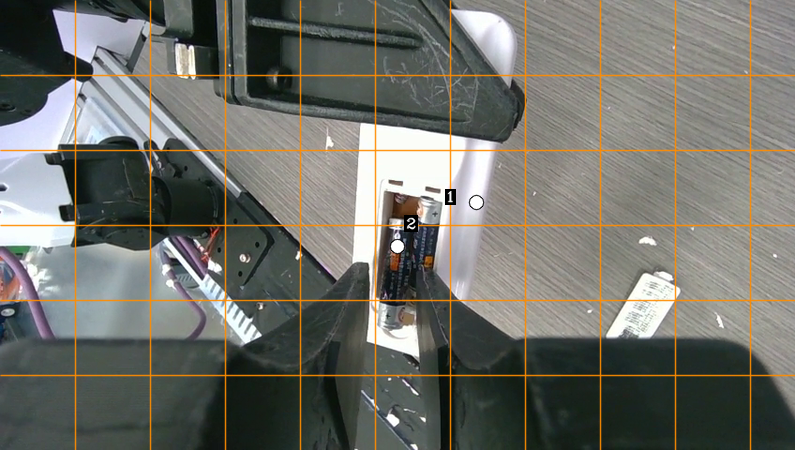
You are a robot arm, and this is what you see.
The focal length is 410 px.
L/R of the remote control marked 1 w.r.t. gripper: right
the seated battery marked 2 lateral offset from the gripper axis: 0.2 cm to the right
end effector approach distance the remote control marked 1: 1.3 cm
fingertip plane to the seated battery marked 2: 0.7 cm
